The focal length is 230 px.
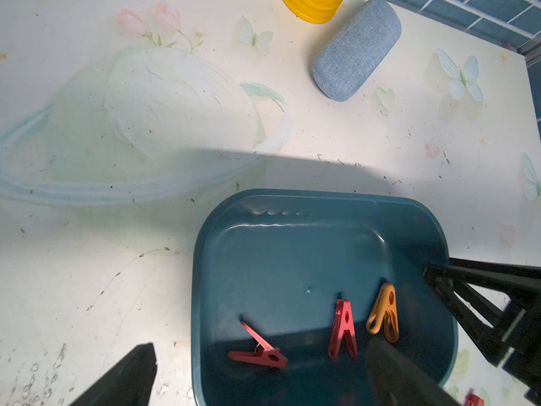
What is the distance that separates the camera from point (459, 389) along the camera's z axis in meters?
0.298

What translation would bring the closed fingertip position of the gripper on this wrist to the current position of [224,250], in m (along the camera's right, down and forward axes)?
(-0.041, -0.013, 0.123)

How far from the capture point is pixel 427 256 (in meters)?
0.240

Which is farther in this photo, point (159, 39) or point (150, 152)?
point (159, 39)

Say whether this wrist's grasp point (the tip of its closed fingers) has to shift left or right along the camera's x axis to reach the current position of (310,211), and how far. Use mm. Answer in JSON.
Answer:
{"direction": "right", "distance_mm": 43}

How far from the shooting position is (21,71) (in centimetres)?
18.6

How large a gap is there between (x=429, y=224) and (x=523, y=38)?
56.1cm

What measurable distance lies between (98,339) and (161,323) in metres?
0.047

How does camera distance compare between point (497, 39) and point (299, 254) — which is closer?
point (299, 254)

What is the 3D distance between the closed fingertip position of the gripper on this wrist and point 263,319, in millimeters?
135

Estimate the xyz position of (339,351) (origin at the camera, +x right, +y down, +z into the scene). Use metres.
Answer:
(0.073, 0.147, 0.237)

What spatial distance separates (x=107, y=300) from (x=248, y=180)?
6.29 inches

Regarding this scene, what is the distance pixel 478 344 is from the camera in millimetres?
168

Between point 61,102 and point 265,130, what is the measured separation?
0.186m

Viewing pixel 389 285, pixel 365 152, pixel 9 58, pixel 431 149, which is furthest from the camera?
pixel 431 149

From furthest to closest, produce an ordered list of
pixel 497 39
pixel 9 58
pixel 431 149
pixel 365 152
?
1. pixel 497 39
2. pixel 431 149
3. pixel 365 152
4. pixel 9 58

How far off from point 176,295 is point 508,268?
274 mm

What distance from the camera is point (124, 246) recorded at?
0.190 meters

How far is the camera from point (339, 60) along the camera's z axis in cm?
26.9

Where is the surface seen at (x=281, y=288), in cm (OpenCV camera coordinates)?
(1.0, 8.2, 22.9)

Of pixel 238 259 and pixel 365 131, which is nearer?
pixel 238 259

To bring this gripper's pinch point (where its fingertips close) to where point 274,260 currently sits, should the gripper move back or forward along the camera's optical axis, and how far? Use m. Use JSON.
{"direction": "forward", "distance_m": 0.139}

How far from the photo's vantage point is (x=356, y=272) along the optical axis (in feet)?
0.866

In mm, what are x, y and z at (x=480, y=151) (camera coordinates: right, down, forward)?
(351, -80, 402)

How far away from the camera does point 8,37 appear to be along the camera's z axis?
188 mm

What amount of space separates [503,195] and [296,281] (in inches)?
16.41

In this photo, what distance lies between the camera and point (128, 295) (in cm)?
18.4
